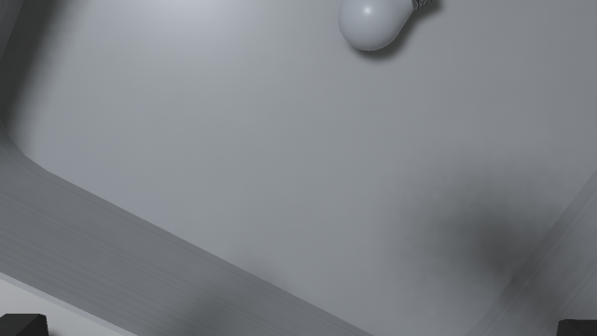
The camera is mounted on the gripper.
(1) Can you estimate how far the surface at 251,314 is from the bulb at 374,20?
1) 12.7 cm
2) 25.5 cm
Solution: 1) 12.7 cm
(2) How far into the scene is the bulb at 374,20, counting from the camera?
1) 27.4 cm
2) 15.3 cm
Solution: 2) 15.3 cm
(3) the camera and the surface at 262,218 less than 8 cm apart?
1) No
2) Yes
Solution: 1) No
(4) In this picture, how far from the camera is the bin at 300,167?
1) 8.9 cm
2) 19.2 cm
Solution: 2) 19.2 cm
